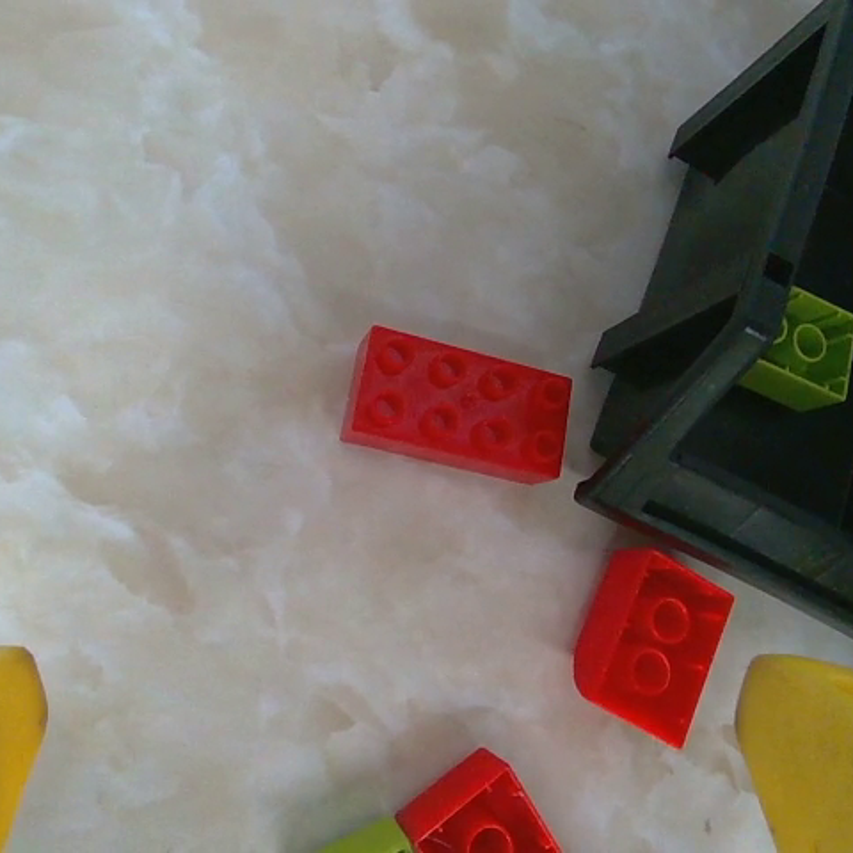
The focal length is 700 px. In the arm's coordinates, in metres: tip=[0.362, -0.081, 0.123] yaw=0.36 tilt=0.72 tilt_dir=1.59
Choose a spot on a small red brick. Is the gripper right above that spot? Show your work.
Small red brick: at (654, 642)
Where the gripper would land: (277, 632)
Offset right in the picture ~ 0.107 m
Offset up in the picture ~ -0.002 m
Picture right, in the arm's axes = (cos(yaw), sin(yaw)) = (cos(0.36), sin(0.36)) = (0.936, 0.352)
Picture up, in the arm's axes = (-sin(yaw), cos(yaw)) = (-0.352, 0.936)
Move = offset right * picture right + offset up * picture up = 0.107 * (0.936, 0.352) + (-0.002) * (-0.352, 0.936) = (0.101, 0.036) m
New position = tip + move = (0.362, -0.081) + (0.101, 0.036) = (0.463, -0.045) m
Distance to move = sqrt(0.101**2 + 0.036**2) = 0.107 m
Lined up (within 0.02 m)? 0.107 >= 0.02, so no
